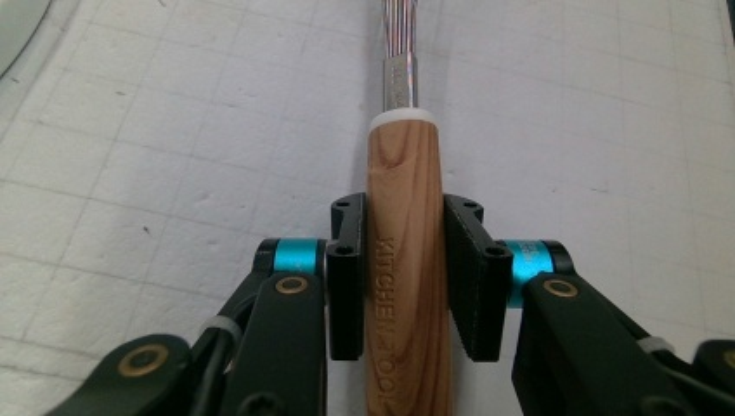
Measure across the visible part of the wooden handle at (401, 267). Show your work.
Physical size ≈ 1.6 cm
Edges: (370, 267), (444, 267)
Apparent size = 444 - 370 = 74 px
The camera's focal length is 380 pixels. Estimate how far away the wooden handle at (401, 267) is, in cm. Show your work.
Depth = focal length * physical size / apparent size = 380 * 1.6 / 74 = 8.2 cm
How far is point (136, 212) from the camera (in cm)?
10.8
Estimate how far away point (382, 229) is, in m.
0.083
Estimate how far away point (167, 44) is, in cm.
12.8
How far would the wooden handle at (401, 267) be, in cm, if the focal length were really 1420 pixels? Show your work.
Depth = focal length * physical size / apparent size = 1420 * 1.6 / 74 = 30.7 cm
